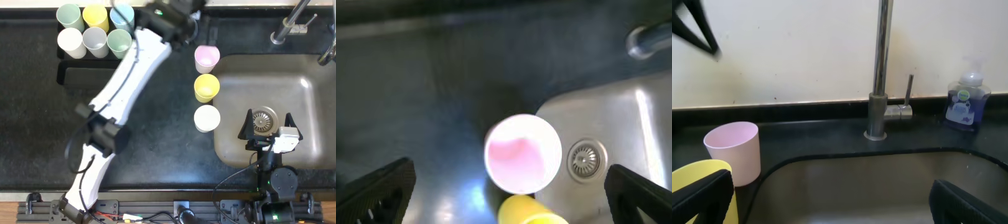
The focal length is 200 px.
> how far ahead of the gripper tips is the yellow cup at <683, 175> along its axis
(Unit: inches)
4.1
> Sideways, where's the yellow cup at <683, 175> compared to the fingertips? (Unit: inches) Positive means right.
-6.9
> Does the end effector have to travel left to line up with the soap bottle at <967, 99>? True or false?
false
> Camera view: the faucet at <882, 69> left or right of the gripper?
right
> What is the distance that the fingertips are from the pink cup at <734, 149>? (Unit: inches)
8.9
